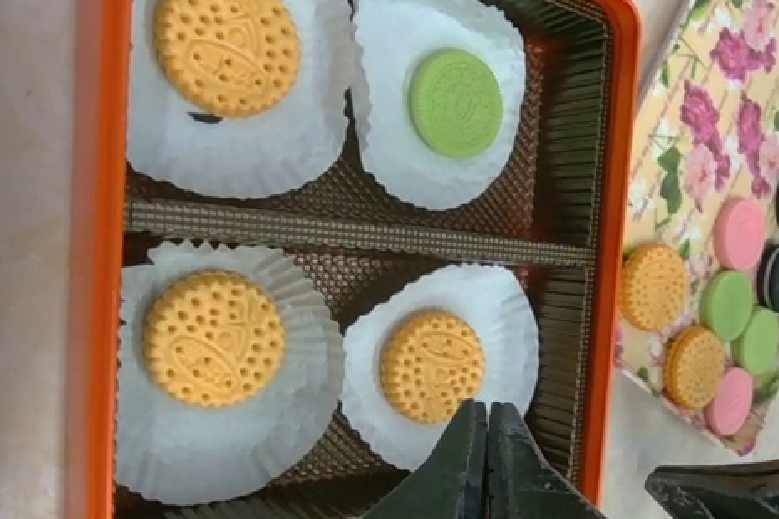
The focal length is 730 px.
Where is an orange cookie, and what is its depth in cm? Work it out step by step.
Location: (433, 355)
Endpoints: (392, 405), (470, 327)
Span in the image = sqrt((470 - 392)^2 + (405 - 327)^2) = 110 px
Actual span: about 4.8 cm
Distance = focal length * actual span / span in the image = 730 * 4.8 / 110 = 31.9 cm
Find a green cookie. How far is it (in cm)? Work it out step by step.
Location: (453, 92)
Endpoints: (454, 49), (454, 158)
Span in the image = 158 - 49 = 109 px
Actual span: about 4.4 cm
Distance = focal length * actual span / span in the image = 730 * 4.4 / 109 = 29.5 cm
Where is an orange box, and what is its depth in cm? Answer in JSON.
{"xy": [582, 17], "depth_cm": 30.3}
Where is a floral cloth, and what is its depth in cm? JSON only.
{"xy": [764, 76], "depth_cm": 46.0}
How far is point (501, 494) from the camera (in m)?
0.096
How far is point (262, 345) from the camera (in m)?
0.261
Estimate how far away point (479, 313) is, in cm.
32.9
